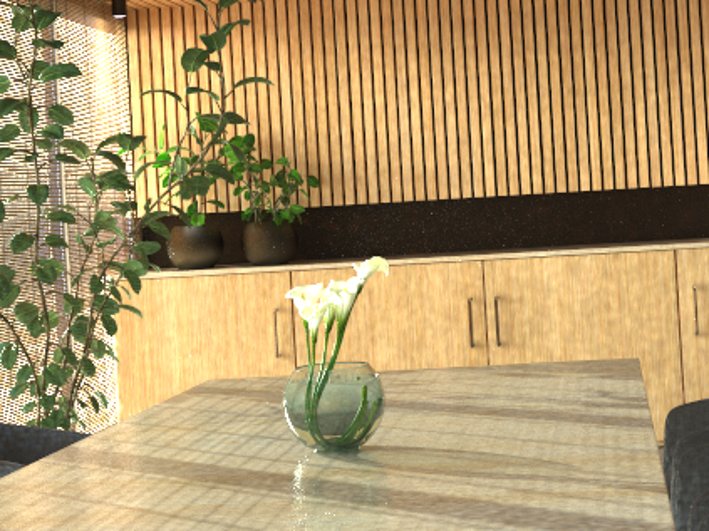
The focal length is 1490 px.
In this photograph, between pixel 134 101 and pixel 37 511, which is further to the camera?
pixel 134 101

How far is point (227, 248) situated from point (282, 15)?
1.67 meters

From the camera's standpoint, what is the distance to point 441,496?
139 inches

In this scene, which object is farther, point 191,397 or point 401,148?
point 401,148

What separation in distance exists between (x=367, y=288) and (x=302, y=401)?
5355 mm

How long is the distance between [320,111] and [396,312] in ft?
5.15

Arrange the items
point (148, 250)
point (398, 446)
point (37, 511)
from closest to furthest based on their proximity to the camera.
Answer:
point (37, 511)
point (398, 446)
point (148, 250)

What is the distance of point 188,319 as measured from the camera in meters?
9.77

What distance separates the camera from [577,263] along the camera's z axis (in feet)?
30.6

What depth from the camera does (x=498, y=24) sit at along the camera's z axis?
33.3 feet

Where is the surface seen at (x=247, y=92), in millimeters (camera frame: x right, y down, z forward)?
(-728, -1183, 10250)

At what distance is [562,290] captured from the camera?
935cm

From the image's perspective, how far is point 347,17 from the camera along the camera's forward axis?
33.2 ft

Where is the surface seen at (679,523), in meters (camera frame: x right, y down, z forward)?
(0.98, 0.78, 4.45)

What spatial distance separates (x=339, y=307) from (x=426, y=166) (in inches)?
231

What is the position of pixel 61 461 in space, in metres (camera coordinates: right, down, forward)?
(-0.85, 0.57, 4.50)

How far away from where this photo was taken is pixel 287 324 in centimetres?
966

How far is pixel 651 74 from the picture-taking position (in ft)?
32.1

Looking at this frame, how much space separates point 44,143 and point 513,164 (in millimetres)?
3522

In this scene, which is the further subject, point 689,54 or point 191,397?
point 689,54

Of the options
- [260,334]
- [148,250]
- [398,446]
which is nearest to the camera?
[398,446]

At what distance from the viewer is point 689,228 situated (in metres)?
9.99

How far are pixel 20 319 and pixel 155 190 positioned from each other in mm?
2908
